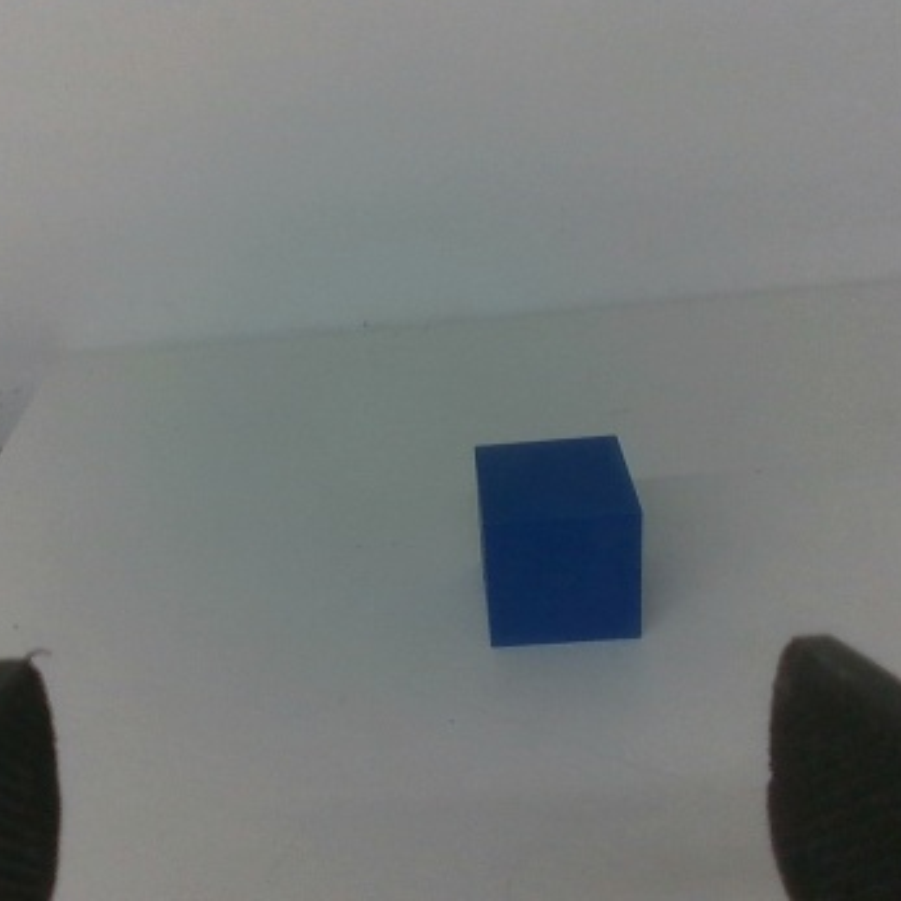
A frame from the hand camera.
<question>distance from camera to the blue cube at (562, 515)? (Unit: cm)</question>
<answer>Roughly 36.9 centimetres from the viewpoint.</answer>
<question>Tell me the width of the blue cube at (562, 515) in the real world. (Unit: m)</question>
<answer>My estimate is 0.050 metres.</answer>
